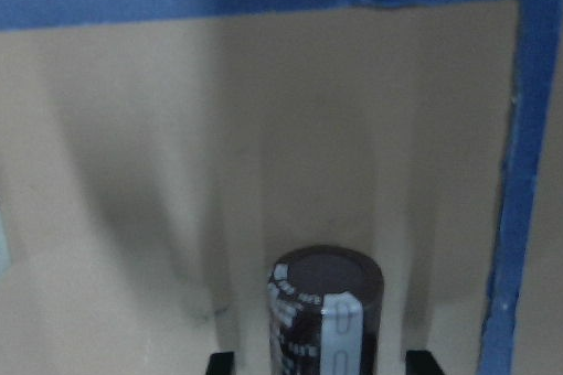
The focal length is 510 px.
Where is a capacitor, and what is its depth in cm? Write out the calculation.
Pixel: (326, 289)
Edges: (271, 352), (375, 352)
Size in the image = 375 − 271 = 104 px
Actual size ≈ 2.7 cm
Depth = focal length × actual size ÷ size in the image = 510 × 2.7 ÷ 104 = 13.2 cm
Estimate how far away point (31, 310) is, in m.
0.159
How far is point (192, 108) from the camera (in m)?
0.129
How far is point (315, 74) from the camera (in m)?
0.123
